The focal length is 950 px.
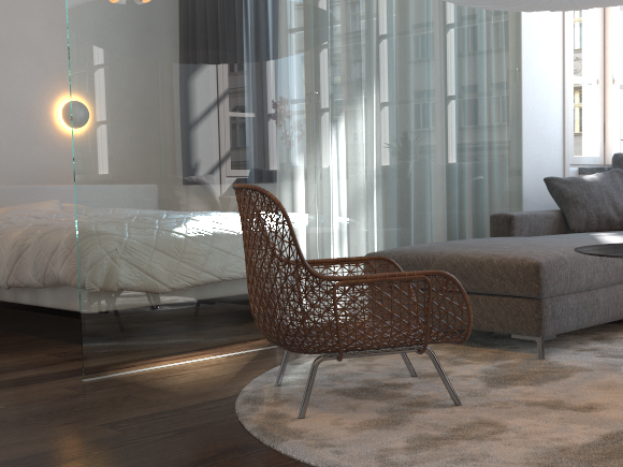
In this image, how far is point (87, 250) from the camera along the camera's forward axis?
3.62m

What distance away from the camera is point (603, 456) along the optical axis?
2.33 meters

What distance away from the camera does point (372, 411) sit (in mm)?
2910

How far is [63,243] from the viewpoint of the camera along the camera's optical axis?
443 cm

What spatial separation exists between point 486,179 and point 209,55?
1.95 metres

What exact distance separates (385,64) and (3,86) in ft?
10.9

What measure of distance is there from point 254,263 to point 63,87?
4681 millimetres

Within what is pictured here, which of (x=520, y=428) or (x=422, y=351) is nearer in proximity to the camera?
(x=520, y=428)

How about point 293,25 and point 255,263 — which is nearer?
point 255,263

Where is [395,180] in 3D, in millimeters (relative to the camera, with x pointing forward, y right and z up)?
(4771, 425, 265)

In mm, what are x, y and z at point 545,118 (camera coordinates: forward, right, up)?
(5680, 1415, 699)

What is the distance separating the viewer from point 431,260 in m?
4.05

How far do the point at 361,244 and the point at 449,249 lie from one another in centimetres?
62

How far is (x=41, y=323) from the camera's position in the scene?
15.6ft

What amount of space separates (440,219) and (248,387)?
1994 mm

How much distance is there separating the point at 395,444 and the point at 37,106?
5234mm

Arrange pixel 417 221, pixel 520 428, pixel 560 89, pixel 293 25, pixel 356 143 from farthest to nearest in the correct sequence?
pixel 560 89
pixel 417 221
pixel 356 143
pixel 293 25
pixel 520 428

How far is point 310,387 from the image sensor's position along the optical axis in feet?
9.38

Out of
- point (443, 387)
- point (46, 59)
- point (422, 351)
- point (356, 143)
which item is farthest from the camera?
point (46, 59)

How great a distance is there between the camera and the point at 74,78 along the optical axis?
3578 millimetres

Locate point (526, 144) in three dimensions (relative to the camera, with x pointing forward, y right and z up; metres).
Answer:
(5.55, 1.27, 0.53)

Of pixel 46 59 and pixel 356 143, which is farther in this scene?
pixel 46 59

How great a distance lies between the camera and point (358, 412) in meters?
2.90
